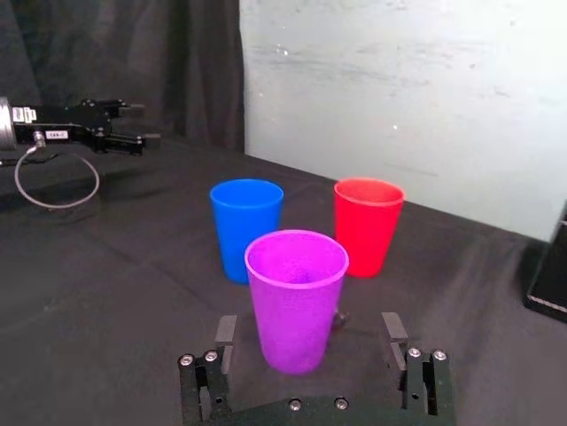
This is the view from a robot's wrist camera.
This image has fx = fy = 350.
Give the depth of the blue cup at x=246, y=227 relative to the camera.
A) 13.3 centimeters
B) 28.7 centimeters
B
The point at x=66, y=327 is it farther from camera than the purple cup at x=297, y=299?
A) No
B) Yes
B
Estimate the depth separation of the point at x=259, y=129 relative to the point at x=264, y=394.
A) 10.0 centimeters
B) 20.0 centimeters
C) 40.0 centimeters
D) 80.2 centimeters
D
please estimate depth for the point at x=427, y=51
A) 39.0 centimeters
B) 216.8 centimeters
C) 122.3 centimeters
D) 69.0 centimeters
D
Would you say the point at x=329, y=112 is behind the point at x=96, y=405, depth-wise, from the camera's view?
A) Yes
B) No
A
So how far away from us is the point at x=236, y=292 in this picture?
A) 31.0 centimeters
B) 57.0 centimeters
A
